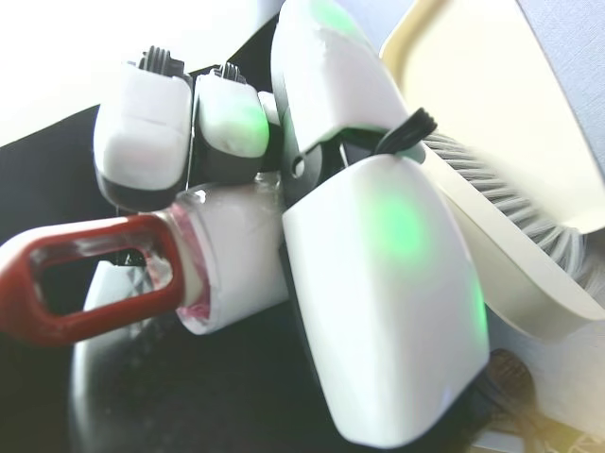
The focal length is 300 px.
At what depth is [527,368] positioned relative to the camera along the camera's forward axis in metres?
0.295

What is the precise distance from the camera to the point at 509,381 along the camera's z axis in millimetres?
299

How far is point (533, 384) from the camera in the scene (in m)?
0.296

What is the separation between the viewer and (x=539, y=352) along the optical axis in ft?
0.891

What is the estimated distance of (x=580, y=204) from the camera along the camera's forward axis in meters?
0.171

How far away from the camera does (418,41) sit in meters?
0.243

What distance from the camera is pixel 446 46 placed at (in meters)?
0.222

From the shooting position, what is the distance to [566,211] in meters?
0.178

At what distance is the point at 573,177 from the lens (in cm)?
17.0
